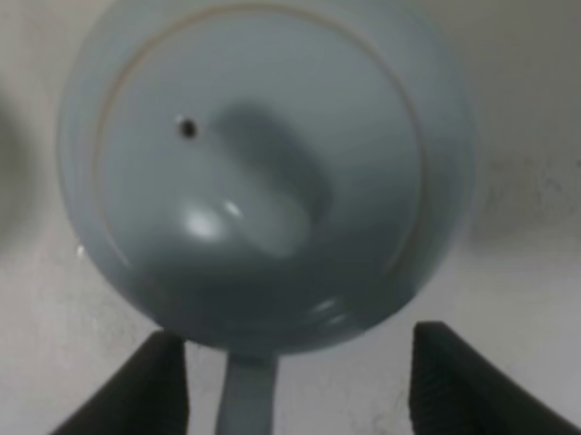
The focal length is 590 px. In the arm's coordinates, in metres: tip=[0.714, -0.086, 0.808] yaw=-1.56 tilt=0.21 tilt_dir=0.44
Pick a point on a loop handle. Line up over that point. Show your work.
Loop handle: pixel (246, 396)
Spot straight below the gripper: (292, 281)
Gap right in the picture ≈ -0.013 m
Gap up in the picture ≈ -0.036 m
Picture right, in the arm's axes = (cos(yaw), sin(yaw)) = (cos(-1.56), sin(-1.56)) = (0.011, -1.000)
Picture up, in the arm's axes = (-sin(yaw), cos(yaw)) = (1.000, 0.011)
Move = gap right · picture right + gap up · picture up = -0.013 · (0.011, -1.000) + (-0.036) · (1.000, 0.011) = (-0.036, 0.013) m
New position = tip + move = (0.714, -0.086) + (-0.036, 0.013) = (0.678, -0.073) m
Length of the move = √((-0.036)² + 0.013²) = 0.038 m
Already lined up (within 0.02 m)? 0.038 ≥ 0.02, so no
